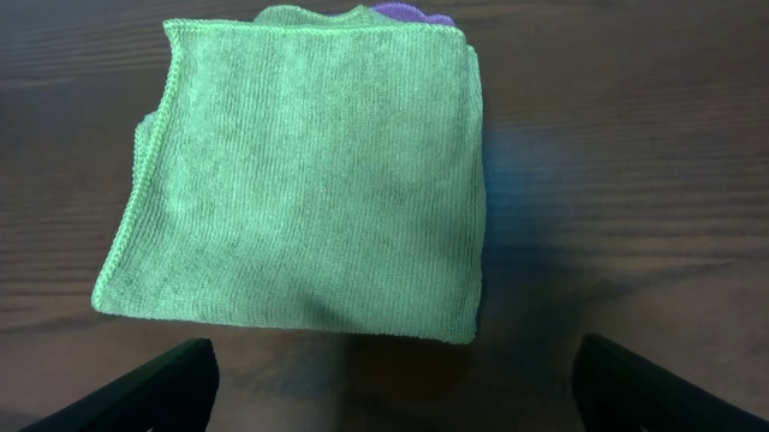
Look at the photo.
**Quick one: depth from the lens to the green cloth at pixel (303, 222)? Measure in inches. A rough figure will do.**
About 6 inches.

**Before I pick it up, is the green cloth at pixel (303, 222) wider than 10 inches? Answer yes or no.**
No.

